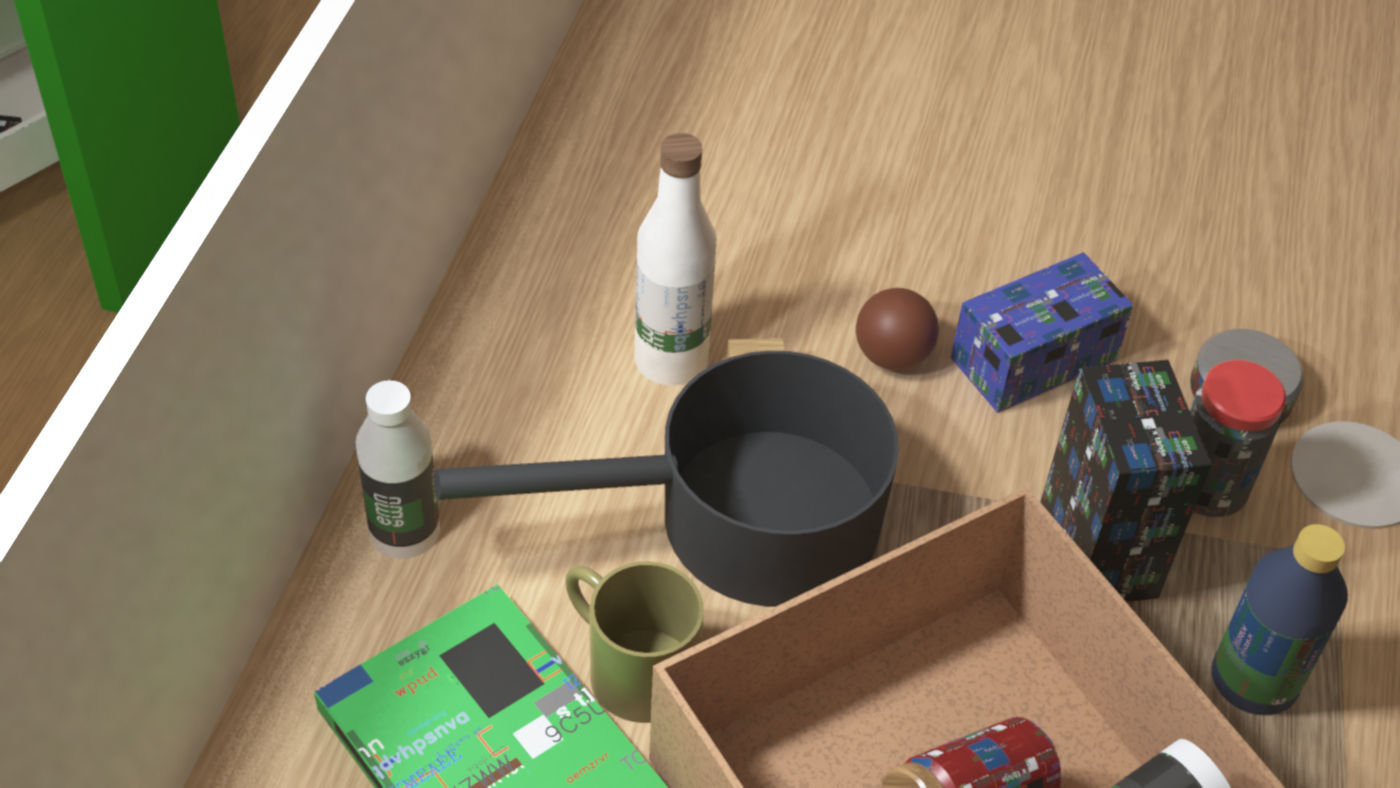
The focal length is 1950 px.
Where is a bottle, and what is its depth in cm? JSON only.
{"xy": [675, 270], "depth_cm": 146.2}
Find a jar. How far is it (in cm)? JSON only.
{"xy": [1235, 431], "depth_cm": 142.2}
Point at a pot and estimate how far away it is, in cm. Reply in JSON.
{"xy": [751, 470], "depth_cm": 150.7}
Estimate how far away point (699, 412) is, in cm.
147.7
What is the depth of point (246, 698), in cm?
136.4
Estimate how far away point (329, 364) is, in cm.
140.4
